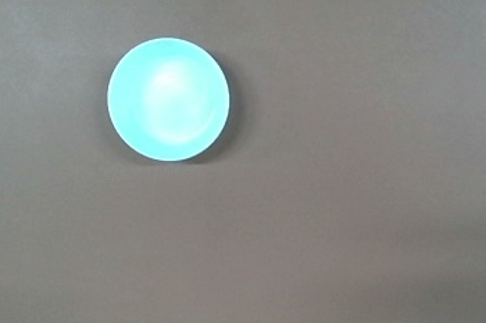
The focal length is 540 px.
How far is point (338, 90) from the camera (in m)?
0.566
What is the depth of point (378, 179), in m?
0.580
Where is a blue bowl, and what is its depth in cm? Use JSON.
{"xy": [168, 99], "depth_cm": 55.9}
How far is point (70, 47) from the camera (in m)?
0.560
